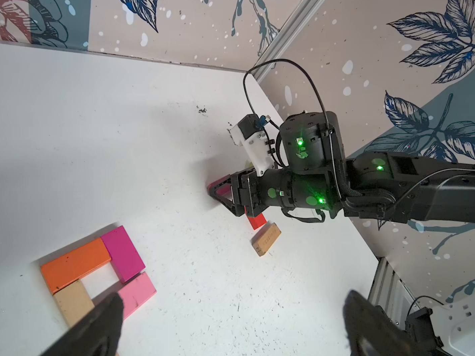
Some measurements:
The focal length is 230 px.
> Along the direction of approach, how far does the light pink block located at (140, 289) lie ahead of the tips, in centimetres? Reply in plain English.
Only counting the approach direction, the light pink block located at (140, 289) is forward of the fingertip plane by 12.0 centimetres.
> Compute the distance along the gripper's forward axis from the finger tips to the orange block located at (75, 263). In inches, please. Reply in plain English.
Measured along the approach axis, the fingertips are short of the orange block located at (75, 263) by 4.6 inches.
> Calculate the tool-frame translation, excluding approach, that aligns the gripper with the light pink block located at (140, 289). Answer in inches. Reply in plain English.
To center the light pink block located at (140, 289) on the tool axis, the gripper moves 4.3 inches to the left and 5.9 inches down.
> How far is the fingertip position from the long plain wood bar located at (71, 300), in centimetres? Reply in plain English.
The distance from the fingertips to the long plain wood bar located at (71, 300) is 22.6 centimetres.
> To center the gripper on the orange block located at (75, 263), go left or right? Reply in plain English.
Relative to the end effector, the orange block located at (75, 263) falls on the left.
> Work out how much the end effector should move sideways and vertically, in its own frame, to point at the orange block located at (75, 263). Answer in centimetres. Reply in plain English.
To center the orange block located at (75, 263) on the tool axis, the gripper moves 17.2 centimetres to the left and 10.7 centimetres down.
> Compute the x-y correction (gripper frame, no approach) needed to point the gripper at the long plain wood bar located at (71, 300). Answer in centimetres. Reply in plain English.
To line the gripper up with the long plain wood bar located at (71, 300) in its own frame, it should move 16.5 centimetres to the left and 12.6 centimetres down.
